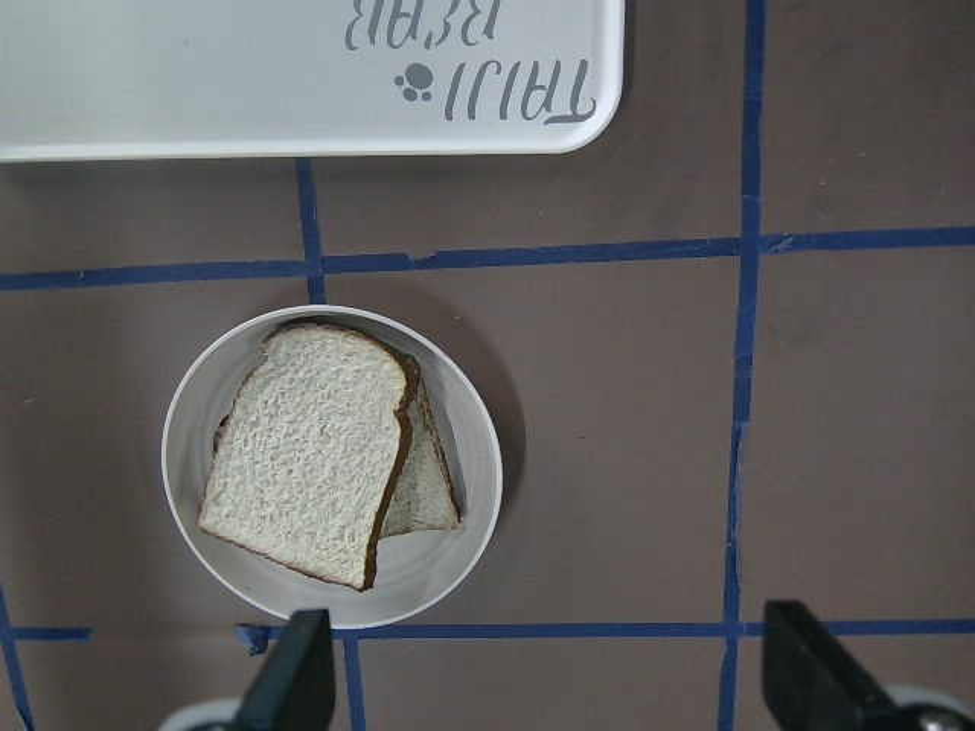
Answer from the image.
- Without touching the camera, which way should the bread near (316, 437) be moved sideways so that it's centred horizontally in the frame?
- right
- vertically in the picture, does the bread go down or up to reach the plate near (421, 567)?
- down
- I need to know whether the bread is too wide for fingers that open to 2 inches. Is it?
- yes
